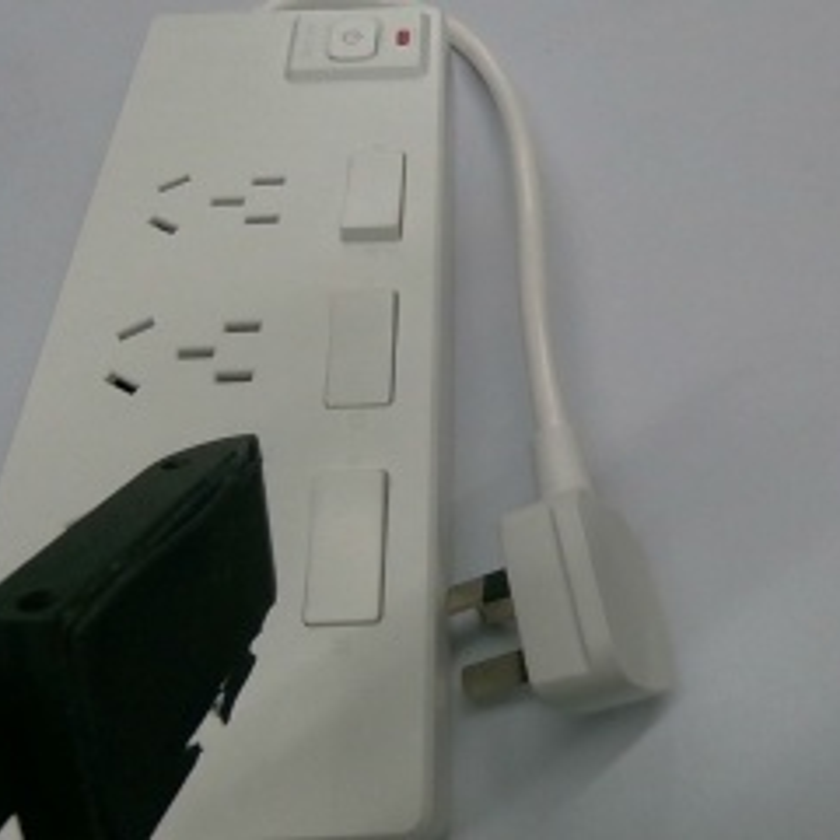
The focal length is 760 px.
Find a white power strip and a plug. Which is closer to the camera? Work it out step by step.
White power strip: pixel (253, 309), depth ≈ 16.7 cm
Plug: pixel (575, 593), depth ≈ 12.7 cm
Comparison: 12.7 < 16.7
Closer: plug
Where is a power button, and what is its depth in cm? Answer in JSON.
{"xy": [351, 47], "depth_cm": 20.8}
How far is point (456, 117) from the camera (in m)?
0.233
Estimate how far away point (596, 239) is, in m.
0.210
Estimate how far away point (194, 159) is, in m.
0.191
